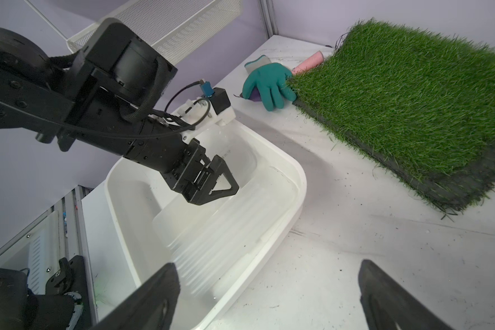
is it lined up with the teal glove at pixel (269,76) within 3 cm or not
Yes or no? no
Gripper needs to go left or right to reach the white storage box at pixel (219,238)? Left, as far as I can tell.
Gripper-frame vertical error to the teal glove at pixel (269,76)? For the arm to point straight at the teal glove at pixel (269,76), its up/down shift in gripper coordinates is 6.1 cm up.
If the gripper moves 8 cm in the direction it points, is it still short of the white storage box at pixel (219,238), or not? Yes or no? yes
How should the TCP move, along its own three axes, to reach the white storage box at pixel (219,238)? It's 7.7 cm left, 15.0 cm down and 16.1 cm forward.
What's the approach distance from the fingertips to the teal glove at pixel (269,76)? It's 44.0 cm.
